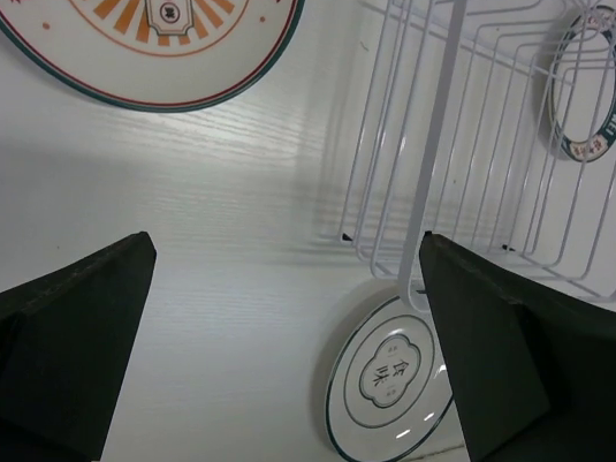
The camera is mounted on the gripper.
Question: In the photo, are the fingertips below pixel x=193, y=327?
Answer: No.

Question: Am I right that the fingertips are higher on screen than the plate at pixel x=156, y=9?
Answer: No.

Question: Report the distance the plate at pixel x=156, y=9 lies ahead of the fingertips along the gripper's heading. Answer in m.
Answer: 0.184 m.

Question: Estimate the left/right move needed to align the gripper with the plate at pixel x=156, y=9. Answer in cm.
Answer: Left: 8.5 cm.

